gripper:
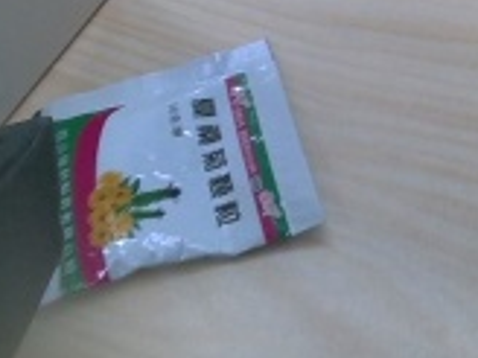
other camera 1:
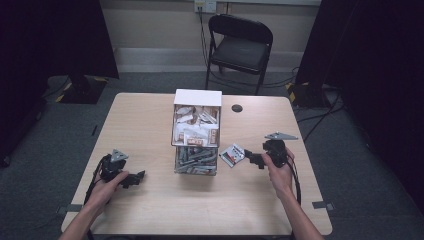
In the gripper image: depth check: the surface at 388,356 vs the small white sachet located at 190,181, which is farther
The small white sachet located at 190,181.
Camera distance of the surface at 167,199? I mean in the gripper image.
0.188 meters.
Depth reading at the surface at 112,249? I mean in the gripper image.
0.183 meters.
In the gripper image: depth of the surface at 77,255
0.185 meters.
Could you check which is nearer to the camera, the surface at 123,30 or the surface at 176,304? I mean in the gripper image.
The surface at 176,304.
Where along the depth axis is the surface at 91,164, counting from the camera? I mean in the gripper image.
0.197 meters.
